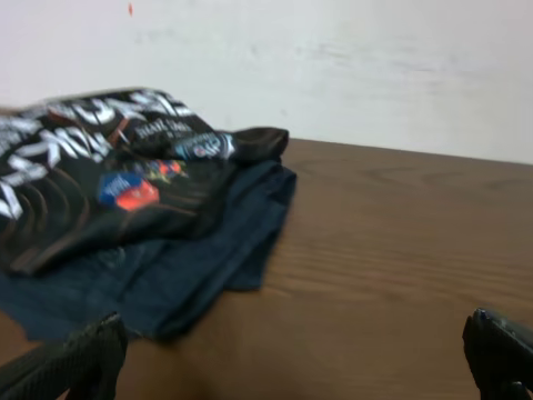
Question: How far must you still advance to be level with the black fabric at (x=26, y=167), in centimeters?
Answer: About 15.2 centimetres.

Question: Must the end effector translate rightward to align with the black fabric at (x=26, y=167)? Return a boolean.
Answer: False

